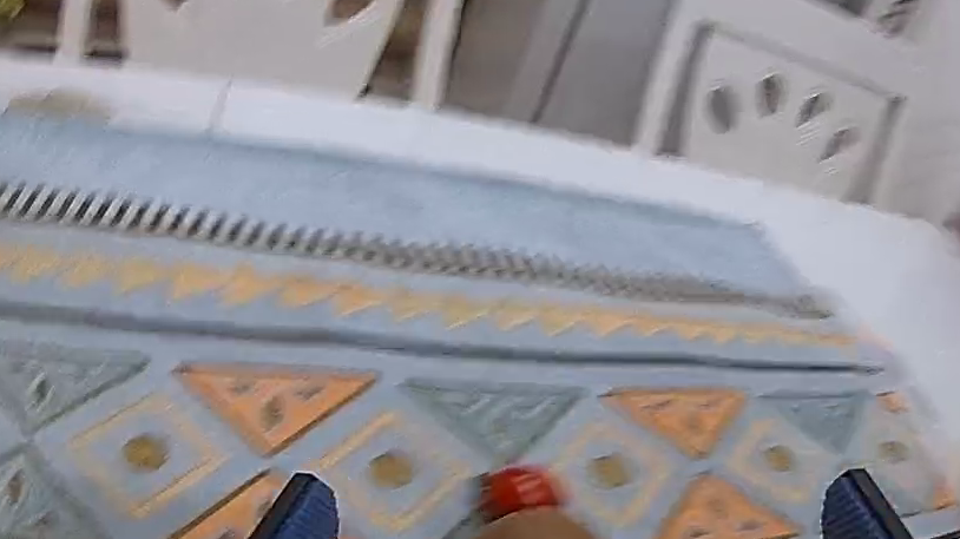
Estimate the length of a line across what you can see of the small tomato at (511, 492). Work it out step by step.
Real span: about 3.1 cm
Edges: (479, 499), (556, 483)
Apparent span = sqrt((556 - 479)^2 + (499 - 483)^2) = 79 px
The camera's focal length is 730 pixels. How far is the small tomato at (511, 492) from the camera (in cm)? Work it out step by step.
Distance from the camera = focal length * real span / apparent span = 730 * 3.1 / 79 = 28.6 cm
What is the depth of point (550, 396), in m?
0.344
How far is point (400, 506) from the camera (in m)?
0.271
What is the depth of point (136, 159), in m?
0.365
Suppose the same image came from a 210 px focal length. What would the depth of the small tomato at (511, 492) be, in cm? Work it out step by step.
Distance from the camera = focal length * real span / apparent span = 210 * 3.1 / 79 = 8.2 cm
